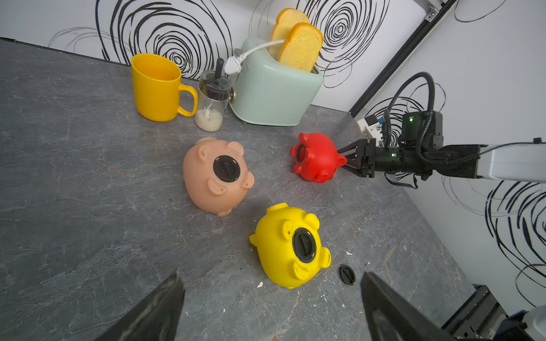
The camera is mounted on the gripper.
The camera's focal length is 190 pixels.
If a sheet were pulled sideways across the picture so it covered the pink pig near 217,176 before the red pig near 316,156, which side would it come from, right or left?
left
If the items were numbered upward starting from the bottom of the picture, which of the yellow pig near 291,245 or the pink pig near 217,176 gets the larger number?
the pink pig
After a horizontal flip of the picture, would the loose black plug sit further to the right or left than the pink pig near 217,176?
left
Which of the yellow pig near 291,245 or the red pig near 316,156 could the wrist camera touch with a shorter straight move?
the yellow pig
